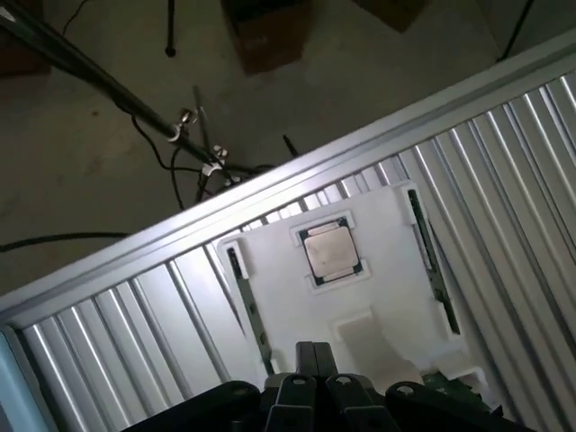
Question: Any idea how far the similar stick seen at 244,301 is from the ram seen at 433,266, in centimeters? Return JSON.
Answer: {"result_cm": 17.0}

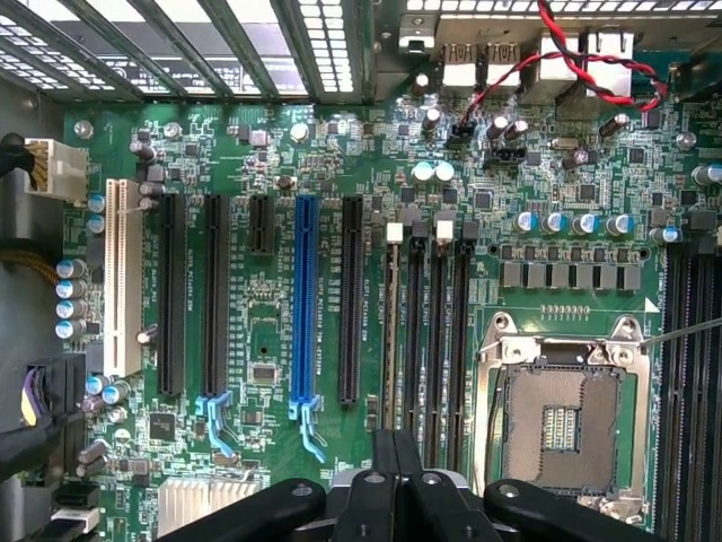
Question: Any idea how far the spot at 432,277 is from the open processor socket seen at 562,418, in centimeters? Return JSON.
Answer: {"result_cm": 8.7}

